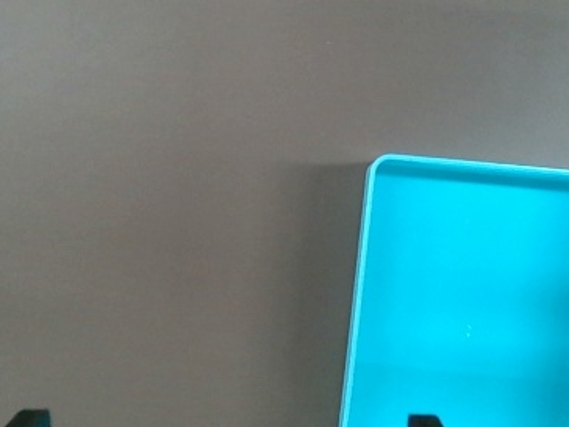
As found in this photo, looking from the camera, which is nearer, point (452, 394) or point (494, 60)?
point (494, 60)

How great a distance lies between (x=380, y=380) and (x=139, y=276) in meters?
0.252

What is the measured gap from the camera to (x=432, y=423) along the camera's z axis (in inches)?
5.50

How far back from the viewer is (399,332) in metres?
0.579

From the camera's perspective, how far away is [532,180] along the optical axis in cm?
55.4

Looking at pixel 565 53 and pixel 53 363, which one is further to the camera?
pixel 53 363

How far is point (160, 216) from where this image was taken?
566mm

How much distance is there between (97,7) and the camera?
1.771ft

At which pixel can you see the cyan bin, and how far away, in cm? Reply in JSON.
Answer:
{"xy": [505, 351], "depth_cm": 57.9}

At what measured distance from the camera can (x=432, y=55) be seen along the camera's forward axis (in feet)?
1.779

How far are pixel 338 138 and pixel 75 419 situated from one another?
1.234 ft

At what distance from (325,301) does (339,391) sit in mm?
91

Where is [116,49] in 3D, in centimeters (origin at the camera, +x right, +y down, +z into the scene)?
(-15.3, -15.0, 54.5)

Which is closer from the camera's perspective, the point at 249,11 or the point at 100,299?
the point at 249,11

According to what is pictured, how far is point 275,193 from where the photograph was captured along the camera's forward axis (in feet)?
1.841

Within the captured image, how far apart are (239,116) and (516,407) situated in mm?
384

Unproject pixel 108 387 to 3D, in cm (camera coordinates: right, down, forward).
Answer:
(-17.2, 17.0, 59.0)

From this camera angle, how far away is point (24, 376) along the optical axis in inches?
23.22
